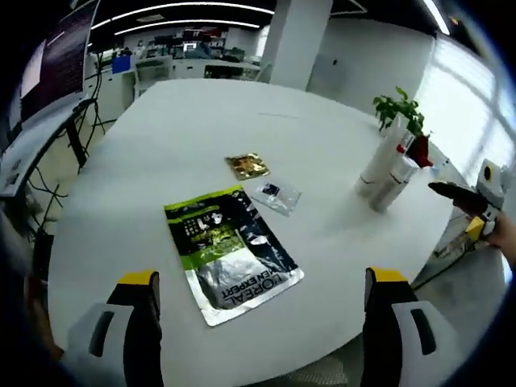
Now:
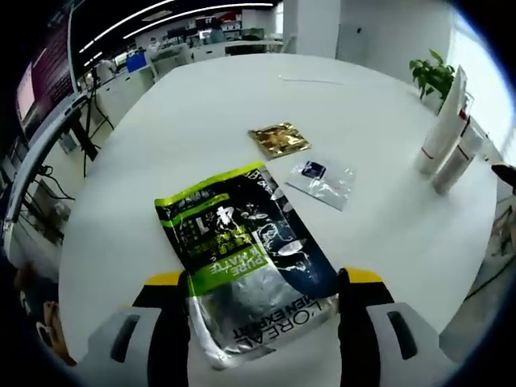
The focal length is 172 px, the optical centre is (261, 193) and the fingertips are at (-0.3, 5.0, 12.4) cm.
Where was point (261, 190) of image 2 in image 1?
[240, 204]
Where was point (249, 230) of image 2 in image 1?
[232, 228]
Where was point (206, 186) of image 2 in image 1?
[203, 200]
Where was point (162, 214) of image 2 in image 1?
[170, 215]
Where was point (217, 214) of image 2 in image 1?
[211, 217]
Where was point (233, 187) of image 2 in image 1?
[221, 201]
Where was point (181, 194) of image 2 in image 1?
[184, 203]
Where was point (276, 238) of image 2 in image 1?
[250, 234]
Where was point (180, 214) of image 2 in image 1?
[184, 215]
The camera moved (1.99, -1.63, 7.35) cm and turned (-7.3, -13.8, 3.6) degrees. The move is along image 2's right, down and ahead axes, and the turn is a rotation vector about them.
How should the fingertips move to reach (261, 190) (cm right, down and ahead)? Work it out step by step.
In image 1: (240, 204)
Lens distortion: too large to triangulate
Estimated depth ≈ 15.6 cm
Right of the camera = (x − centre x) × depth / focal length = (261 − 261) × 15.6 / 172 = 0.0 cm
Down from the camera = (y − centre y) × depth / focal length = (190 − 193) × 15.6 / 172 = -0.3 cm
Offset = (right, down, depth) − fingertips = (0.0, -0.3, 15.6) − (-0.3, 5.0, 12.4) = (0.3, -5.3, 3.2) cm
Between the fingers? no
